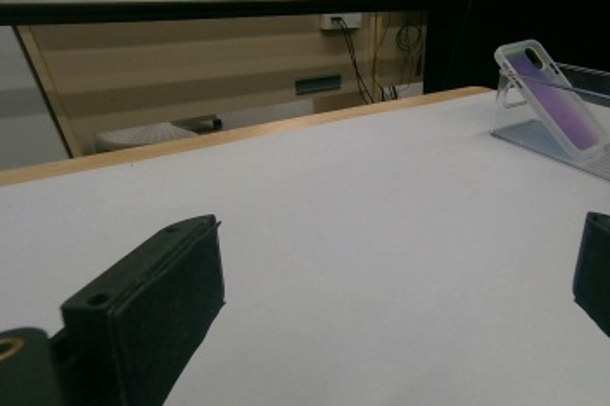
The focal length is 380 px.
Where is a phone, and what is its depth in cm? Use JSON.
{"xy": [529, 68], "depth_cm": 41.2}
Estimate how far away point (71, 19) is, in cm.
81.9
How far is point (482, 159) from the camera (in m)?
0.381
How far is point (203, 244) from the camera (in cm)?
8.2
